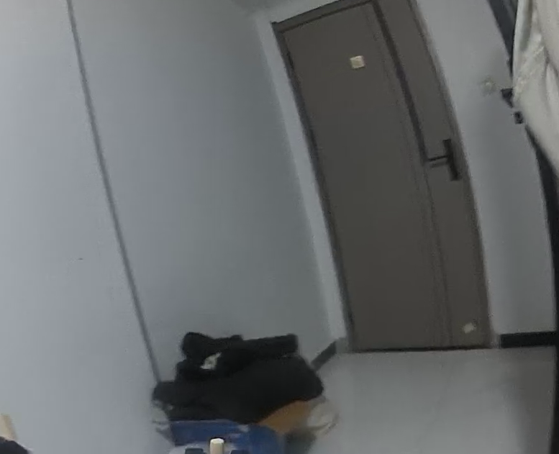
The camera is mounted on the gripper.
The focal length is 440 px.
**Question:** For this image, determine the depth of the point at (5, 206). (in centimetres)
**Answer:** 98.6 centimetres

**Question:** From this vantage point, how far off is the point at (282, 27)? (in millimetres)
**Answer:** 2548 millimetres

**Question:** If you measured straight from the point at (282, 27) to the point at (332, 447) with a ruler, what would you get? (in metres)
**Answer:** 2.304 metres

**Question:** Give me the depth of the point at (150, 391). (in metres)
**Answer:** 1.282 metres

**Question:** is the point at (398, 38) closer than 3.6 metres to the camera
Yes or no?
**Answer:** yes

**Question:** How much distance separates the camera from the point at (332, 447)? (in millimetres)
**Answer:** 1477 millimetres

